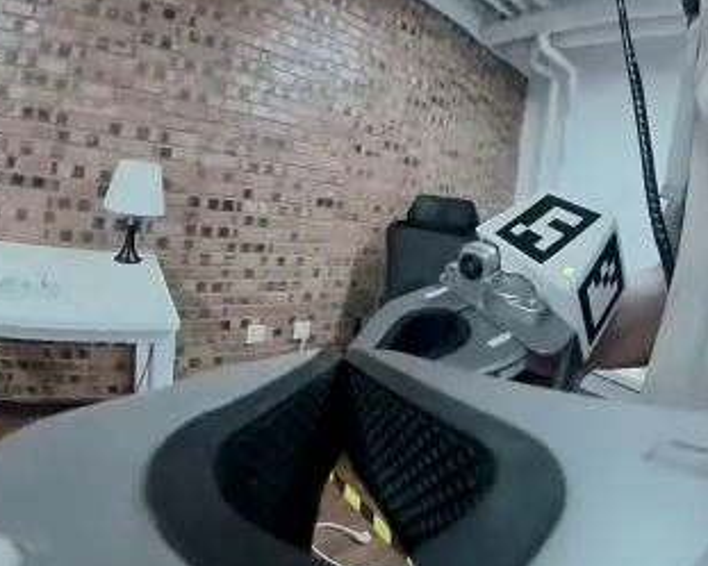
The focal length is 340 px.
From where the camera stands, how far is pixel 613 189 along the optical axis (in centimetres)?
202.7

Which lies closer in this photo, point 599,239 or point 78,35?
point 599,239

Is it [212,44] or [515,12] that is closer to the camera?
[212,44]

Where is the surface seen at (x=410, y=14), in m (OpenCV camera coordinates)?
(0.358, -1.513, 1.560)

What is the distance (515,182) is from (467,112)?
3.084ft

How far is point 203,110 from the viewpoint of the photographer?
1149mm

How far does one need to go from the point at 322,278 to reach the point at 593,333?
5.306 ft

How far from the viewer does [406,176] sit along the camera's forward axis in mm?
1920

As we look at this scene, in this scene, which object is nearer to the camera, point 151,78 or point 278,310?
point 151,78

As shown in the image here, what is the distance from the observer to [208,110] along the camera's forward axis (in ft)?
3.799

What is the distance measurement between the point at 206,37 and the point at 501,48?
7.171 feet

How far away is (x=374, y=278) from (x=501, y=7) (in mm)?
1965

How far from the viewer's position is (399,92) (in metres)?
1.696

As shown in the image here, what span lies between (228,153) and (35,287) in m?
0.878

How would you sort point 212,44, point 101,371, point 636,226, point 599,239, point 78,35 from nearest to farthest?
point 599,239 → point 78,35 → point 212,44 → point 101,371 → point 636,226

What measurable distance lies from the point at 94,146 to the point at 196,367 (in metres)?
1.036

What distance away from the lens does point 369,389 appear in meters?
0.106

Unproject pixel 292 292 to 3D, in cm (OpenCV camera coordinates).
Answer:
(-30.0, 5.0, 169.5)

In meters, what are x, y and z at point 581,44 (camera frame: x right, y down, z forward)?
(1.552, -1.460, 1.665)

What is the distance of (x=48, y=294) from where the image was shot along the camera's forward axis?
694 mm

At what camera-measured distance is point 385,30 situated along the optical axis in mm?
1503

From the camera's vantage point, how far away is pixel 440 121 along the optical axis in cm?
196.2

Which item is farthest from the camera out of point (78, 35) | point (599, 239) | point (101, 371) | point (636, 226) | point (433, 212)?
point (636, 226)
